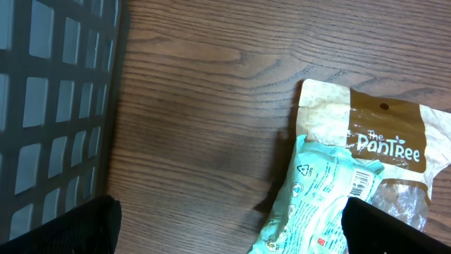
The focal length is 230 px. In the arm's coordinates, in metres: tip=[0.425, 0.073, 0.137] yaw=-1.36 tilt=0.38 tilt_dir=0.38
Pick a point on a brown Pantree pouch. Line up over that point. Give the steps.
Brown Pantree pouch: pixel (392, 130)
Going straight down, the gripper lands at: (234, 148)
Gap right in the picture ≈ 0.136 m
Gap up in the picture ≈ 0.023 m
Picture right, in the arm's axes = (cos(yaw), sin(yaw)) = (cos(-1.36), sin(-1.36)) = (0.209, -0.978)
Picture up, in the arm's axes = (-sin(yaw), cos(yaw)) = (0.978, 0.209)
Move = gap right × picture right + gap up × picture up = 0.136 × (0.209, -0.978) + 0.023 × (0.978, 0.209) = (0.051, -0.128) m
New position = tip + move = (0.425, 0.073) + (0.051, -0.128) = (0.476, -0.055) m
Distance to move = √(0.051² + (-0.128)²) = 0.138 m
Lined up before moving (within 0.02 m)? 0.138 ≥ 0.02, so no
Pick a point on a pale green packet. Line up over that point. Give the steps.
Pale green packet: pixel (328, 177)
Going straight down, the gripper lands at: (234, 148)
Gap right in the picture ≈ 0.075 m
Gap up in the picture ≈ -0.012 m
Picture right, in the arm's axes = (cos(yaw), sin(yaw)) = (cos(-1.36), sin(-1.36)) = (0.209, -0.978)
Picture up, in the arm's axes = (-sin(yaw), cos(yaw)) = (0.978, 0.209)
Move = gap right × picture right + gap up × picture up = 0.075 × (0.209, -0.978) + (-0.012) × (0.978, 0.209) = (0.004, -0.076) m
New position = tip + move = (0.425, 0.073) + (0.004, -0.076) = (0.429, -0.003) m
Distance to move = √(0.004² + (-0.076)²) = 0.076 m
Lined up before moving (within 0.02 m)? 0.076 ≥ 0.02, so no
